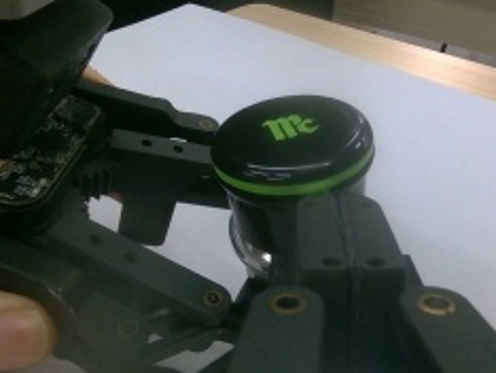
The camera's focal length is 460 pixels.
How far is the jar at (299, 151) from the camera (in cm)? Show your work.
Real span ≈ 4.3 cm
Opposite edges: (232, 210), (352, 106)
Span in the image = √((352 − 232)² + (210 − 106)²) = 159 px
Depth = focal length × real span / span in the image = 460 × 4.3 / 159 = 12.4 cm
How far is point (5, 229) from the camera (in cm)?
9.3
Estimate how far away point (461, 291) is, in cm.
20.9
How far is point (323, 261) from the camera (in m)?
0.092
